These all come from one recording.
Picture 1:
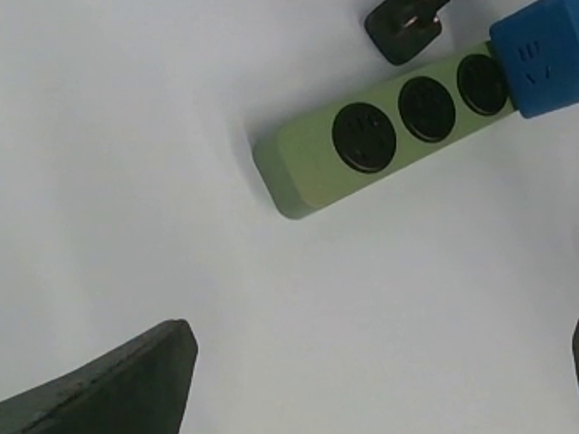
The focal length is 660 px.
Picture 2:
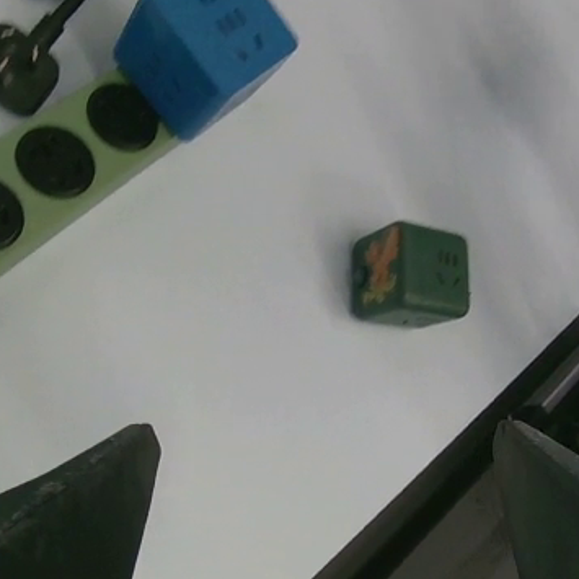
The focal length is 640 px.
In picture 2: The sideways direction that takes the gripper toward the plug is left.
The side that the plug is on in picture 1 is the right.
